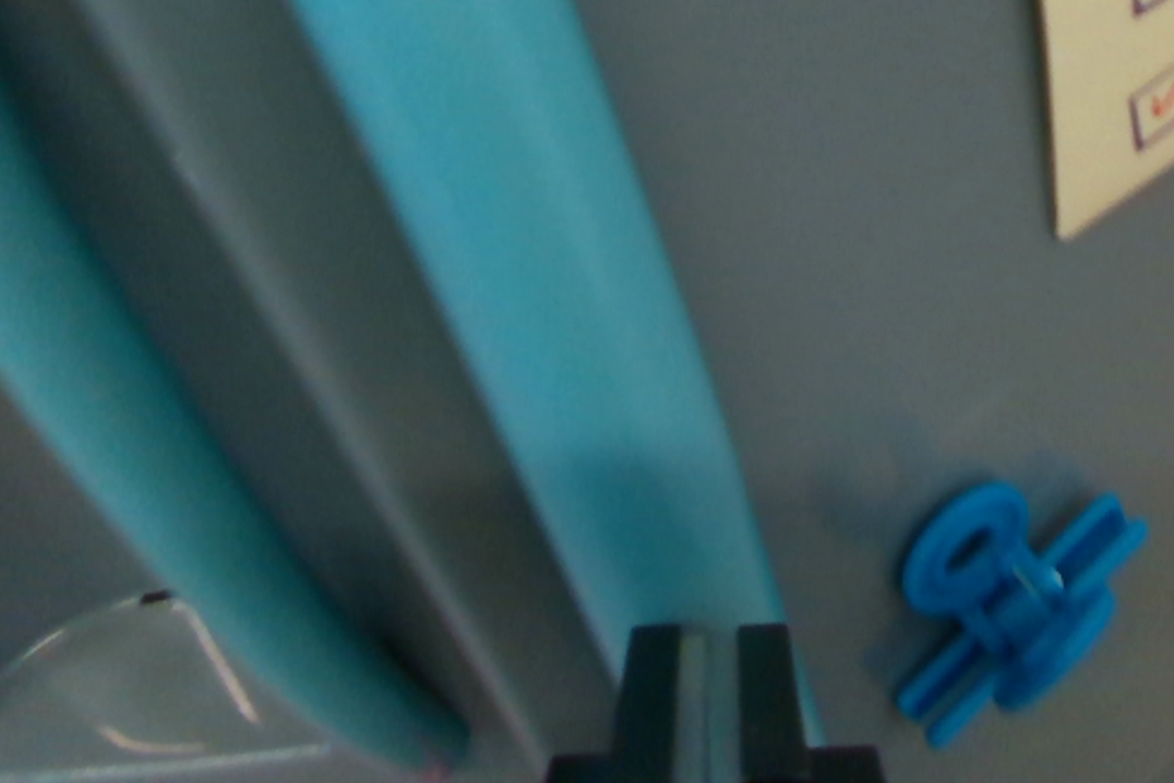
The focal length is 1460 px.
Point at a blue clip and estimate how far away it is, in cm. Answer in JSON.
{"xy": [1033, 611], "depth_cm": 22.5}
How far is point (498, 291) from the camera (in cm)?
12.2
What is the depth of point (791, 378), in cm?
17.4
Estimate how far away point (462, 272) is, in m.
0.12
